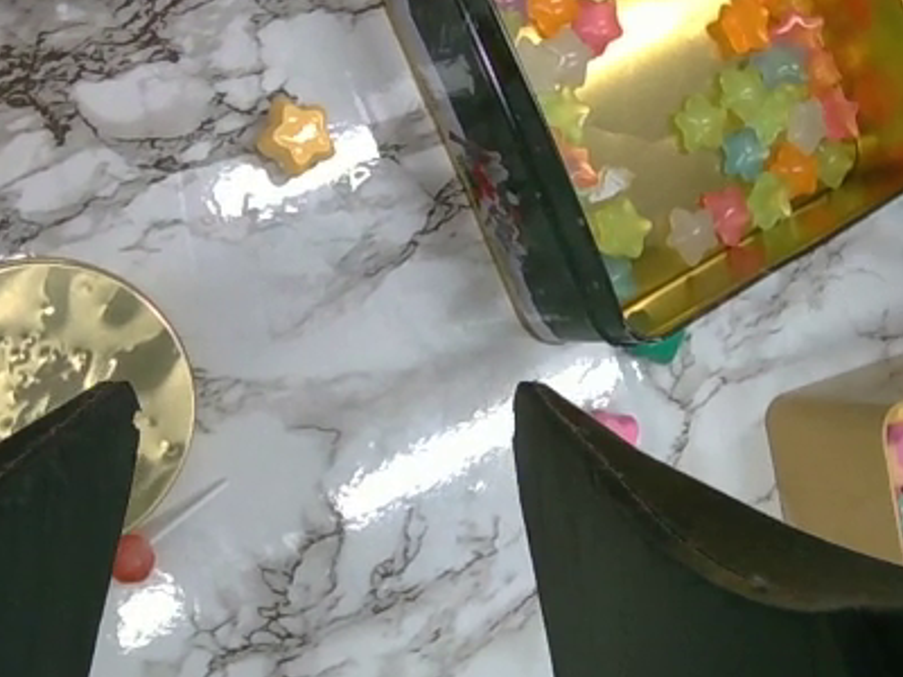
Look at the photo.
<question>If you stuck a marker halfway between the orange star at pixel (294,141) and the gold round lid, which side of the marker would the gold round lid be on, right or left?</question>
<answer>left</answer>
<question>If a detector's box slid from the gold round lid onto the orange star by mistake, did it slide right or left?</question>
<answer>right</answer>
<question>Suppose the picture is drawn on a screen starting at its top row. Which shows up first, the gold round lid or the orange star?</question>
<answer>the orange star</answer>
